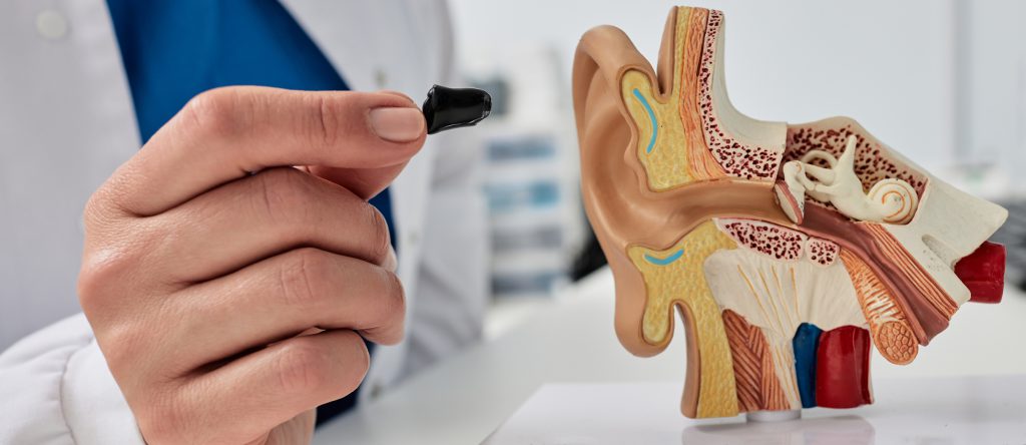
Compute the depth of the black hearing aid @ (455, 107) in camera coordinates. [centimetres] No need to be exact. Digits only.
24

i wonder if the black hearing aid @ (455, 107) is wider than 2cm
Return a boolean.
False

